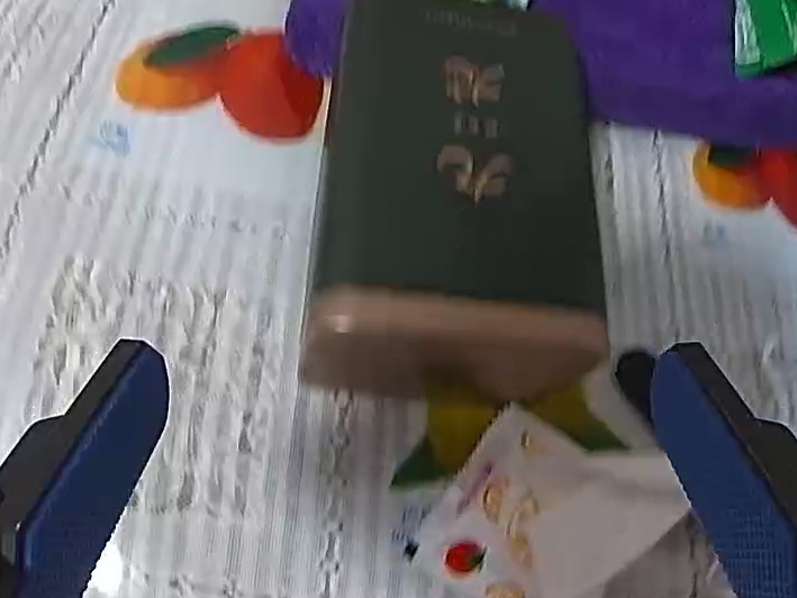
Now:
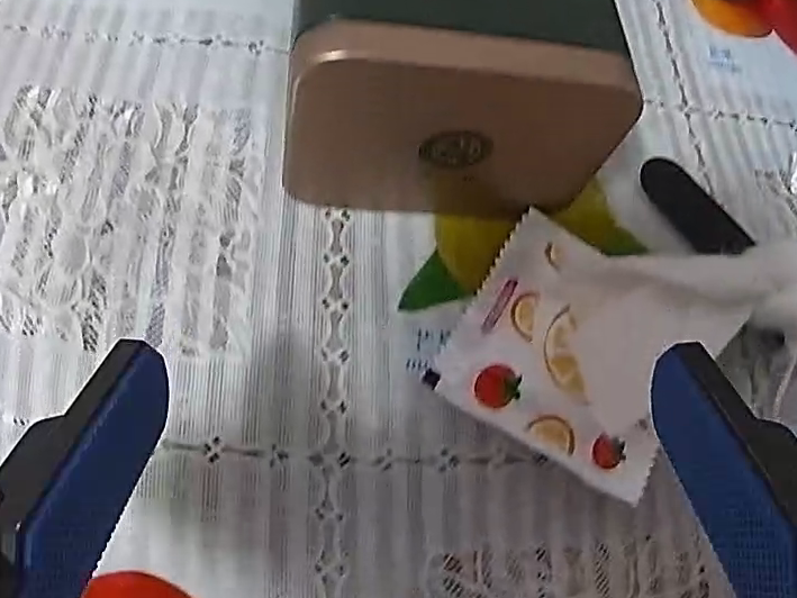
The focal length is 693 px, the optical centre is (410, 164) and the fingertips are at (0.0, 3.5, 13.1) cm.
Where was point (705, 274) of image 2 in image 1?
[649, 472]
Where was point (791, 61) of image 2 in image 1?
[784, 231]
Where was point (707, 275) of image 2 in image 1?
[651, 473]
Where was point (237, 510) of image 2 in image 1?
out of view
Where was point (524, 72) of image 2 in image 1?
[509, 335]
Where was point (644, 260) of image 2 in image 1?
[599, 457]
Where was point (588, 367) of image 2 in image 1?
[539, 549]
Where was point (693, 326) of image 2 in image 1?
[634, 516]
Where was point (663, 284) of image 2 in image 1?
[612, 481]
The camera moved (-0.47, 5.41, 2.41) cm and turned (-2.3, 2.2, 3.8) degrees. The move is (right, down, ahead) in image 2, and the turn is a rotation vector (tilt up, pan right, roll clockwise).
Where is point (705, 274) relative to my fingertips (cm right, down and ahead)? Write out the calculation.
Same point in image 1: (649, 472)
Lens distortion: too large to triangulate
Depth ~ 17.5 cm
Right of the camera ~ 8.0 cm
Down from the camera ~ 3.0 cm
From the fingertips = (right, down, depth) - fingertips = (8.0, 3.0, 17.5) - (0.0, 3.5, 13.1) = (8.0, -0.5, 4.4) cm
Between the fingers? no
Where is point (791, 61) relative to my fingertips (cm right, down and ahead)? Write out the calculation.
Same point in image 1: (784, 231)
Lens distortion: too large to triangulate
Depth ~ 26.7 cm
Right of the camera ~ 16.6 cm
Down from the camera ~ -4.5 cm
From the fingertips = (right, down, depth) - fingertips = (16.6, -4.5, 26.7) - (0.0, 3.5, 13.1) = (16.6, -8.0, 13.6) cm
Between the fingers? no
